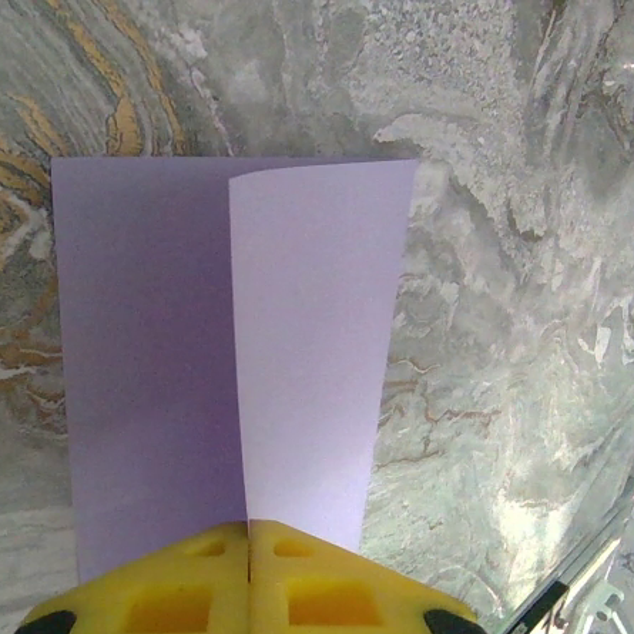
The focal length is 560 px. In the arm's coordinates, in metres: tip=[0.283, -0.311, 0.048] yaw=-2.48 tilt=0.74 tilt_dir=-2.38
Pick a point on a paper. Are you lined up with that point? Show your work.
Paper: at (156, 299)
Going straight down, the gripper lands at: (144, 472)
Error right in the image ~ 0.005 m
Error up in the image ~ 0.036 m
Image right, in the arm's axes = (cos(yaw), sin(yaw)) = (cos(-2.48), sin(-2.48)) = (-0.789, -0.614)
Image up, in the arm's axes = (-sin(yaw), cos(yaw)) = (0.614, -0.789)
Move = error right * image right + error up * image up = 0.005 * (-0.789, -0.614) + 0.036 * (0.614, -0.789) = (0.018, -0.031) m
New position = tip + move = (0.283, -0.311) + (0.018, -0.031) = (0.301, -0.342) m
Length of the move = sqrt(0.018**2 + (-0.031)**2) = 0.036 m
Lined up (within 0.02 m)? 0.036 >= 0.02, so no
